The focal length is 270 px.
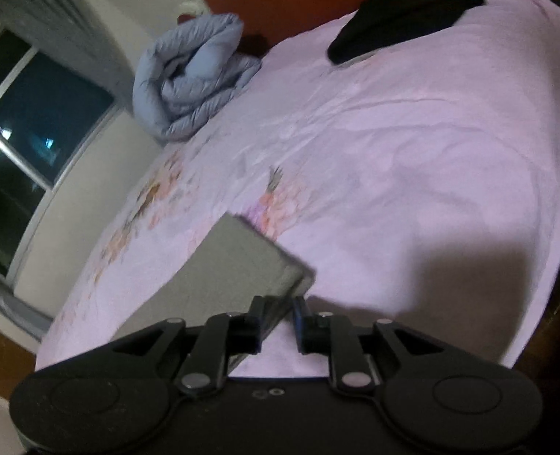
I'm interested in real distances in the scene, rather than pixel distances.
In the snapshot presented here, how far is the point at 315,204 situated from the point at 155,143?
5.694 feet

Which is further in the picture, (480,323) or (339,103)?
(339,103)

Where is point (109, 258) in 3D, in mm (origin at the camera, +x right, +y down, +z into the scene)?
(-468, 80, 643)

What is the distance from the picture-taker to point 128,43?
4.335ft

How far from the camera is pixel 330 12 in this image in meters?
0.582

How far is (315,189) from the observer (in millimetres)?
234

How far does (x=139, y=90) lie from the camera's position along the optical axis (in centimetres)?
67.4

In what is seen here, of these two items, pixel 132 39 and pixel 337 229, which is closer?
pixel 337 229

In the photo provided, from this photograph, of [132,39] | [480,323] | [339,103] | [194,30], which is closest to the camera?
[480,323]

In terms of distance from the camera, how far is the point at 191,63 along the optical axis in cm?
74.4

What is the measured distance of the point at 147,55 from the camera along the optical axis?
24.95 inches

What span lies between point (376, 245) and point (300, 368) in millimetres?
86

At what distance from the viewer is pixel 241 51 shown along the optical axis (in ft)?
2.874

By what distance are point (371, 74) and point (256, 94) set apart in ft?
1.286

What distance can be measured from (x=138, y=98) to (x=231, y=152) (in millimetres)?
508

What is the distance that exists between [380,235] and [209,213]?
23.8 cm

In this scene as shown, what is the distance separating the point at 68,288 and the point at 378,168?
2.034 meters

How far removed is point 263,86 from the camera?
641 mm

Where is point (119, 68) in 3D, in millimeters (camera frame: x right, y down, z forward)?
(-1012, -1022, 1289)

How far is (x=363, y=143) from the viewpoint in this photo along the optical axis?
23.1 cm

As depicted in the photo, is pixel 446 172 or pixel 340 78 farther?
pixel 340 78

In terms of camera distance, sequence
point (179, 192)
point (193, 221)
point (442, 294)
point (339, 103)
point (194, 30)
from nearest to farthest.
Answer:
point (442, 294), point (339, 103), point (193, 221), point (179, 192), point (194, 30)

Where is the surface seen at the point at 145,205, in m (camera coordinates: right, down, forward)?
(-0.357, -0.061, 0.663)
